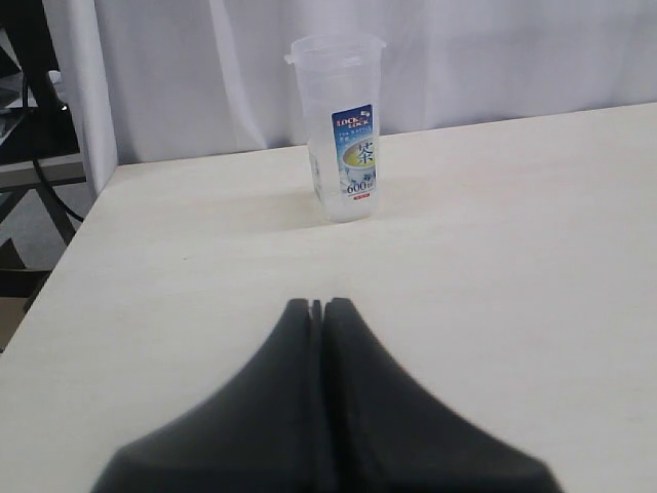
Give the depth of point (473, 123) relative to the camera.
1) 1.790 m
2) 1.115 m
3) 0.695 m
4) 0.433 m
3

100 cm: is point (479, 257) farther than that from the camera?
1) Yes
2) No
2

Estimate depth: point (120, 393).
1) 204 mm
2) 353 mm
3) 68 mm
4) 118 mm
2

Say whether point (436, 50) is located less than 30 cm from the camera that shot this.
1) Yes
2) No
2

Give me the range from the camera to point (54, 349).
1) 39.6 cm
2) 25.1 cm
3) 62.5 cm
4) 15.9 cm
1

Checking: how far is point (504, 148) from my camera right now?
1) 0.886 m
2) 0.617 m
2

